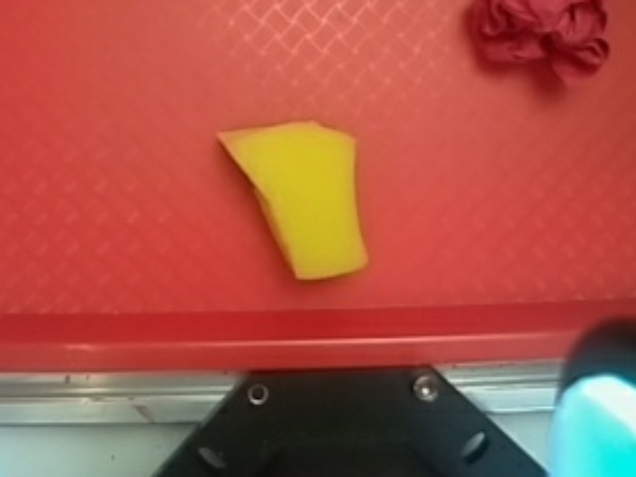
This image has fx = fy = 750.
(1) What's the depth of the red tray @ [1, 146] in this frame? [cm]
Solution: 28.3 cm
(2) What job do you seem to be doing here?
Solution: I can't be sure, but I may be about to pick up items from a red tray.
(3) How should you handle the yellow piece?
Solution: Grip it gently across its narrower sides, since it looks soft and could squash.
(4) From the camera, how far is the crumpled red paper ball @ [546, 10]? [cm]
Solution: 23.6 cm
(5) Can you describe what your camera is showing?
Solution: A yellow, sponge-like piece and a crumpled dark red wad lie on a red textured tray, with a black bracket-like part at the bottom and a glowing cyan light in the lower right corner.
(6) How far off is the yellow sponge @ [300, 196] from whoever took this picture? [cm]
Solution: 25.4 cm
